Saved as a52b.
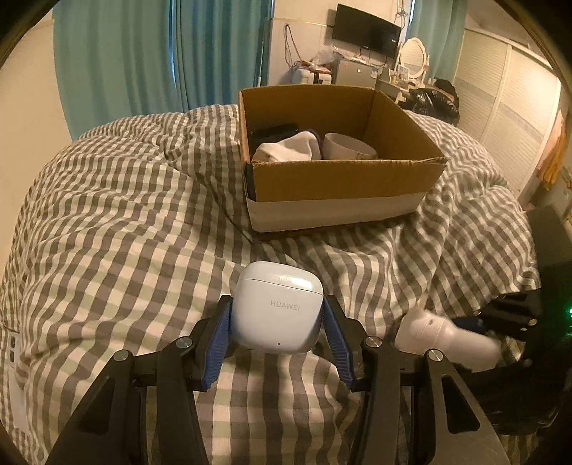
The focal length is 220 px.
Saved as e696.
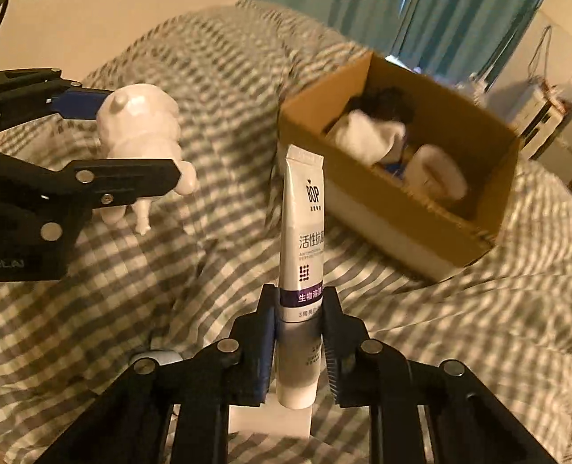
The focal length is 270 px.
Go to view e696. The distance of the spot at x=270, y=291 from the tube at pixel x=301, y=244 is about 2.6cm.
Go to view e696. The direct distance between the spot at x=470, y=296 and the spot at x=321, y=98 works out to 26.5cm.
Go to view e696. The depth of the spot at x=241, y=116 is 32.9cm.
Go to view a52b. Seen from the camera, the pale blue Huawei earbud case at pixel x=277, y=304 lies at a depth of 10.3cm.
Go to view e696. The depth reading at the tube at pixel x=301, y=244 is 9.5cm.
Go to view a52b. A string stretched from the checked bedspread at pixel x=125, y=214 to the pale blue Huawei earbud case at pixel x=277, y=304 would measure 16.9cm.
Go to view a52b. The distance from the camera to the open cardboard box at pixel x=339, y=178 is 17.6cm.
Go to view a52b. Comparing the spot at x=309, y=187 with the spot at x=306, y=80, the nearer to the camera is the spot at x=309, y=187.
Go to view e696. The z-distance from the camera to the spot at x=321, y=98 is 26.9cm.
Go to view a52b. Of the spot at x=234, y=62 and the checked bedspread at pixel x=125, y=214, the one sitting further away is the spot at x=234, y=62.
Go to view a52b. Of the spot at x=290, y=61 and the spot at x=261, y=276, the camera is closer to the spot at x=261, y=276.
